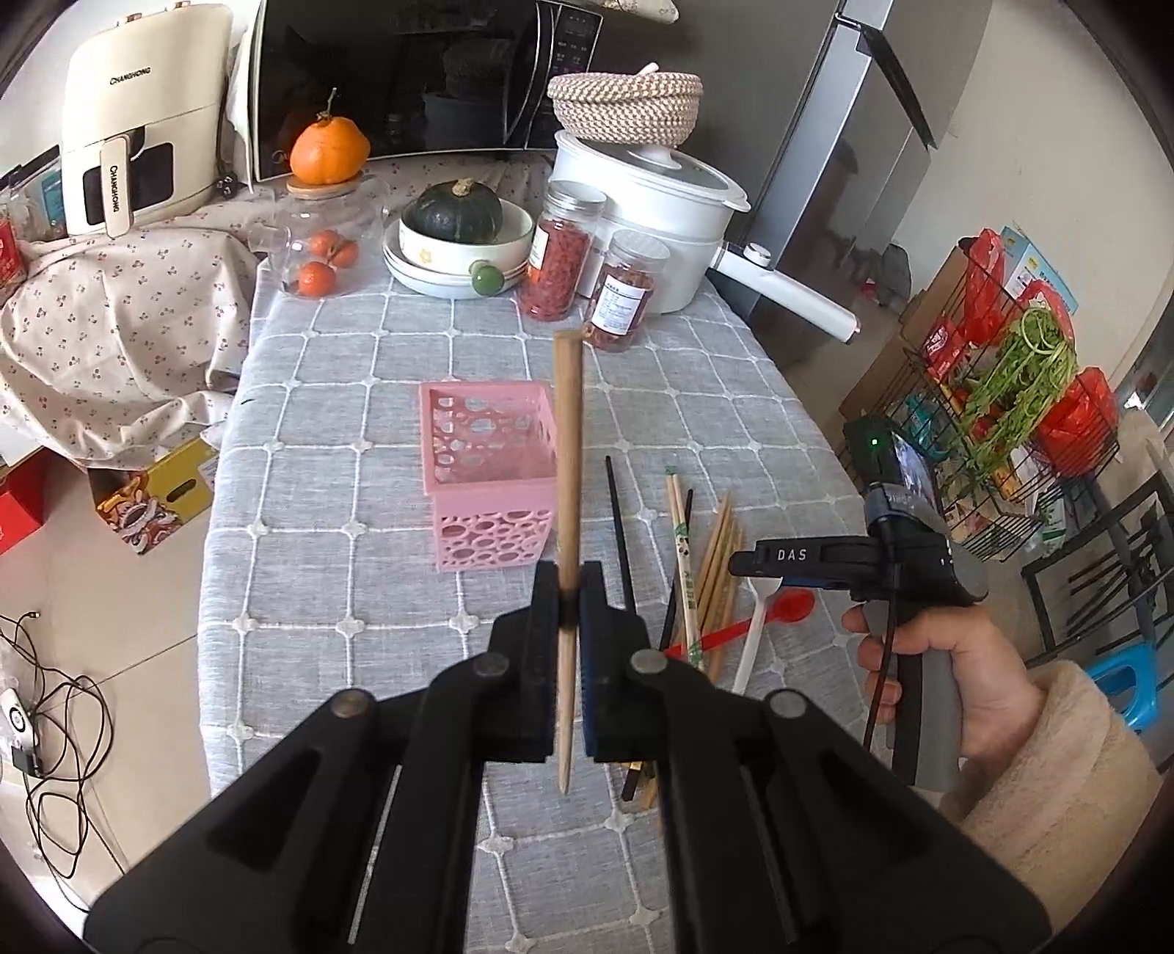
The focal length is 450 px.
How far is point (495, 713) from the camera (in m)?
0.068
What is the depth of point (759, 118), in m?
0.473
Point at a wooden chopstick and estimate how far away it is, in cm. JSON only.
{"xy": [569, 343], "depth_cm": 8.4}
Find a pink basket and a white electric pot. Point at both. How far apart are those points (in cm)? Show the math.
Pink basket: at (486, 439), depth: about 28.3 cm
White electric pot: at (662, 194), depth: about 37.8 cm
Difference in the image plane: about 28.5 cm
Depth difference = 37.8 - 28.3 = 9.5 cm
Total distance = sqrt(difference in the image plane^2 + depth difference^2) = sqrt(28.5^2 + 9.5^2) = 30.0 cm
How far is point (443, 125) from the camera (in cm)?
43.9
